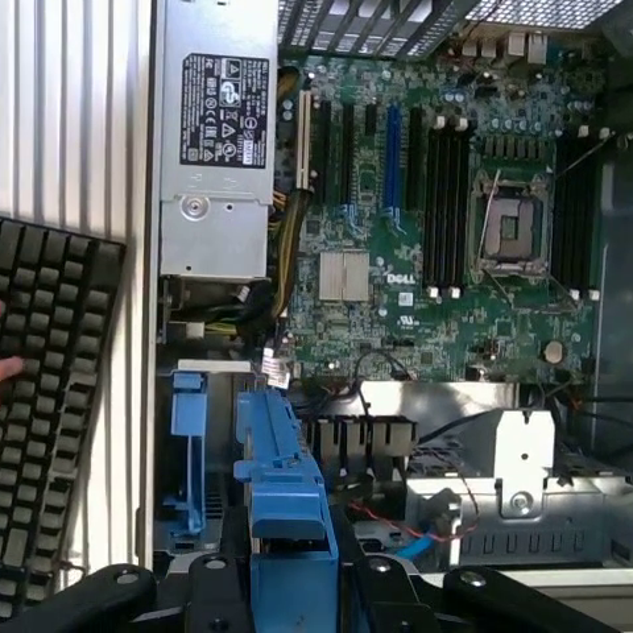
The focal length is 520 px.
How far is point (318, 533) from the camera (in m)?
0.12
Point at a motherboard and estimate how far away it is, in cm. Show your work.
Pixel: (450, 256)
Edge pixels: (436, 380), (441, 58)
Size in pixels = √((441 - 436)² + (380 - 58)²) = 322 px
Physical size ≈ 29.3 cm
Depth = focal length × physical size / size in pixels = 520 × 29.3 / 322 = 47.3 cm
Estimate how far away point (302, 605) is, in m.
0.12
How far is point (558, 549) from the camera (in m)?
0.41
